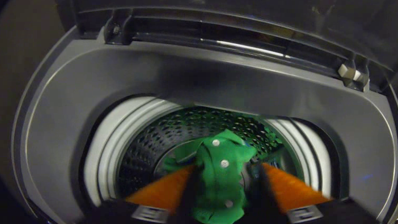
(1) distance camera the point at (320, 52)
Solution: approx. 11.7 cm
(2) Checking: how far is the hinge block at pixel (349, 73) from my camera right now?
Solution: approx. 11.2 cm
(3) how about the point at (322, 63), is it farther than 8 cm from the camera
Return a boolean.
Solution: true
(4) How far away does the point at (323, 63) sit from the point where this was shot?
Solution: approx. 12.5 cm
